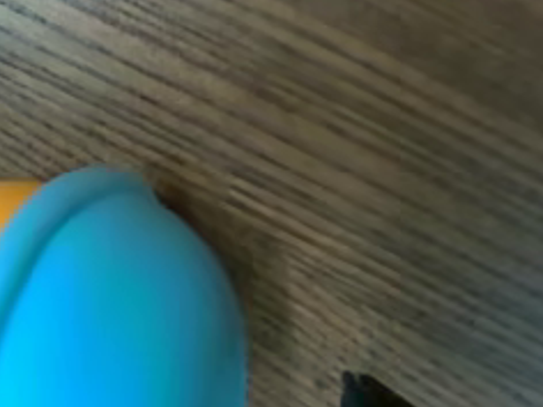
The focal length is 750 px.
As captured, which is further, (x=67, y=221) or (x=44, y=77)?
(x=44, y=77)

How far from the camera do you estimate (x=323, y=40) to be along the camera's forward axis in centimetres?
11.5

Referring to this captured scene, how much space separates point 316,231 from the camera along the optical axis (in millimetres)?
122

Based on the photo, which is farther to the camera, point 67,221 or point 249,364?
point 249,364

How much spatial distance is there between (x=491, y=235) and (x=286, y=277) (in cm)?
3.2

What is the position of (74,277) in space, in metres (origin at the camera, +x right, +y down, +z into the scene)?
(-0.023, 0.009, 0.087)

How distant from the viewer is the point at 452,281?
126 mm

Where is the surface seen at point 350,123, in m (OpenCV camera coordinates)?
(0.011, -0.012, 0.119)

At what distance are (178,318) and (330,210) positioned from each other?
1.49 inches

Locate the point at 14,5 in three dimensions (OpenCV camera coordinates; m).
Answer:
(-0.040, -0.031, 0.110)

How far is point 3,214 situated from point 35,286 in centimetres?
1.2

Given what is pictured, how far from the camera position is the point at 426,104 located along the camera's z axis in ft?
0.39

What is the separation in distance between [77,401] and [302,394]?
53 mm

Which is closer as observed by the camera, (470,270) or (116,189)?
(116,189)

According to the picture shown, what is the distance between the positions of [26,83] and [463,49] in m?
0.07

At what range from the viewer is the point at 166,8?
0.11m

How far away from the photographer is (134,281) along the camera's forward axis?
91 mm

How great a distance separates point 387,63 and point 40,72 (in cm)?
5.3

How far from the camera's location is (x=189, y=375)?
0.09m

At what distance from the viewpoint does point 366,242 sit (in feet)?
0.41

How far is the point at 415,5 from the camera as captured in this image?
0.378 ft
